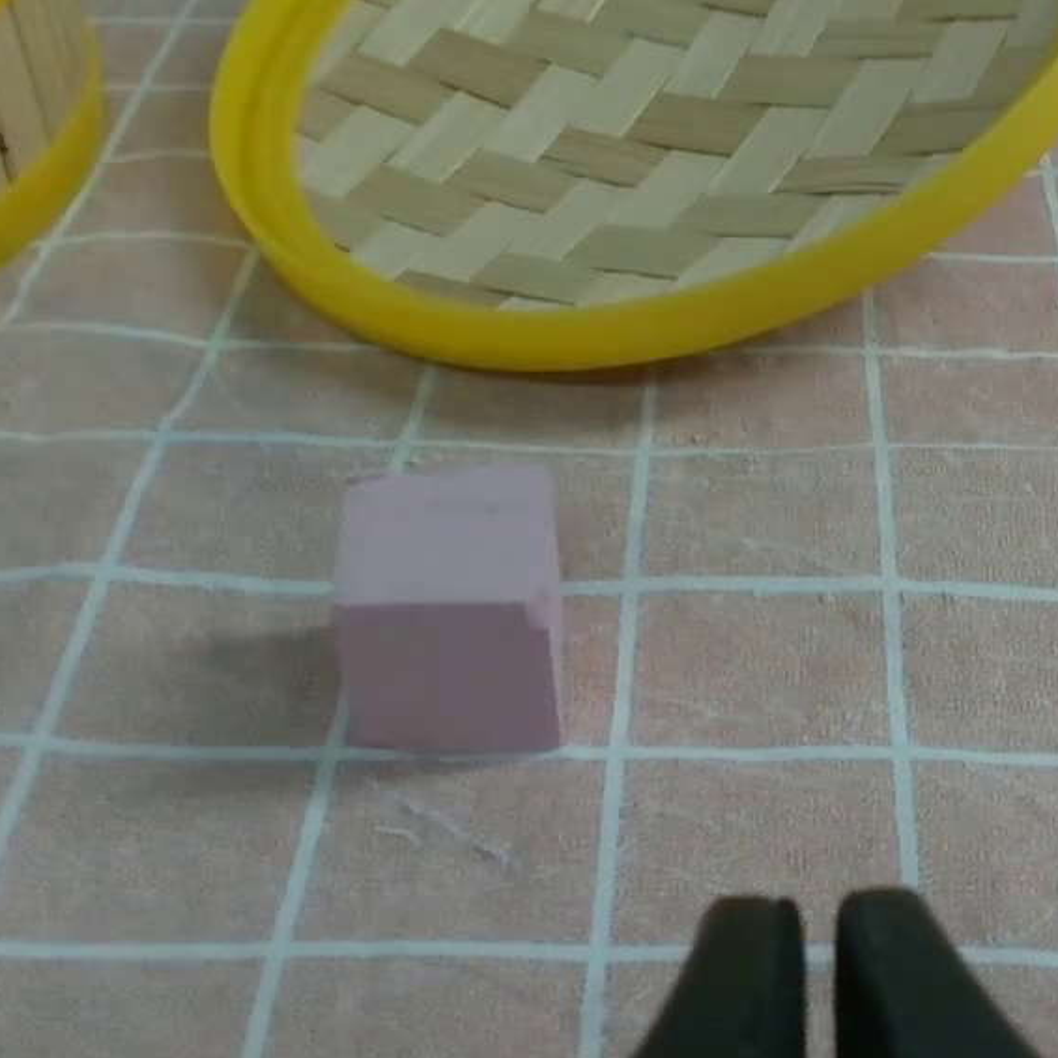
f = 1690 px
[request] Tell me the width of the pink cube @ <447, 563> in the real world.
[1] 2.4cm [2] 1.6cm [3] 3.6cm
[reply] [3] 3.6cm
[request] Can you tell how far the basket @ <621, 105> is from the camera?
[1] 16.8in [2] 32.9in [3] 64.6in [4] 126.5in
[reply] [1] 16.8in
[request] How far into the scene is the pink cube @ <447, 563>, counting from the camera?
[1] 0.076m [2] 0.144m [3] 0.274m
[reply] [3] 0.274m
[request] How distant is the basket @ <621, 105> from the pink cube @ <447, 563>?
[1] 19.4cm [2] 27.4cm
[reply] [1] 19.4cm
